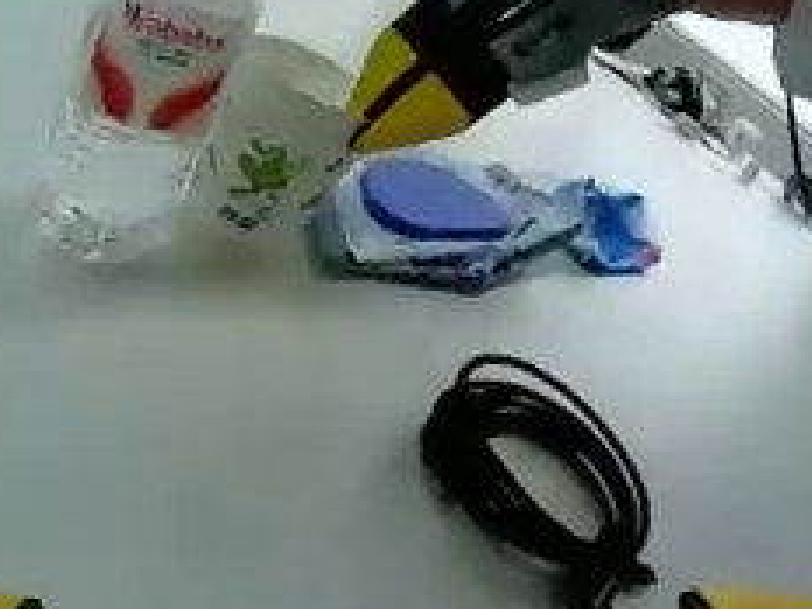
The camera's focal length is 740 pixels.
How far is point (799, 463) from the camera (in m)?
0.447
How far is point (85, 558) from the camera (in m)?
0.181
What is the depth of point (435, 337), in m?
0.351
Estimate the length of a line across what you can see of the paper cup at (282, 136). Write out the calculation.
True span ≈ 8.8 cm
Endpoints: (249, 237), (311, 51)
Span in the image = √((311 − 249)² + (237 − 51)²) = 196 px
